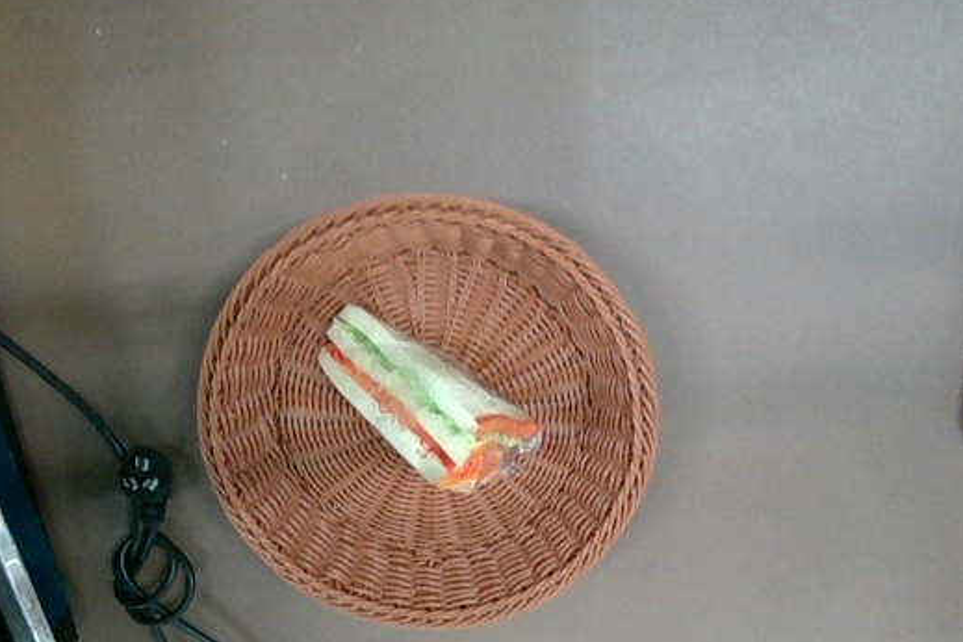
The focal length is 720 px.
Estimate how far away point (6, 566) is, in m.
0.450
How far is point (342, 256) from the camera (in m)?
0.452
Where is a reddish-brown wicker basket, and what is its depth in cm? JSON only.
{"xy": [472, 275], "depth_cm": 47.1}
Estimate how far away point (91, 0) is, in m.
0.434
